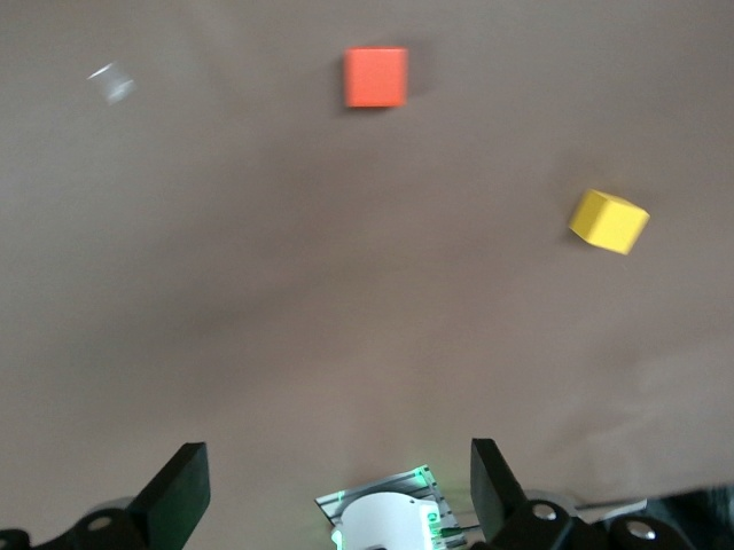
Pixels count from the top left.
How much distance separates the camera from the orange cube seen at (376, 78)? Use a full sentence.
Answer:
Looking through the camera, the orange cube seen at (376, 78) is about 405 millimetres away.
Which sits closer to the camera, the spot at pixel (254, 94) or the spot at pixel (59, 411), in this frame? Use a full sentence.
Answer:
Comparing the spot at pixel (254, 94) with the spot at pixel (59, 411), the nearer to the camera is the spot at pixel (254, 94).
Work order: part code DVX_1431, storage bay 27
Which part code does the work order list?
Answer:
DVX_1431
how far away is the spot at pixel (570, 493) from the camera in this shot
Use a full sentence.
Answer:
In camera coordinates, the spot at pixel (570, 493) has a depth of 745 millimetres.
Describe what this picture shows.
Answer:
A robot gripper's dark fingers and a white rounded device with a greenish glow appear at the bottom, facing a brownish-grey surface that holds a red-orange block, a yellow block and a small clear object.
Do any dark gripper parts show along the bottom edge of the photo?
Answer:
Yes, they do.
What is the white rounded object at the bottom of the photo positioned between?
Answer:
It is between the two dark gripper fingers.
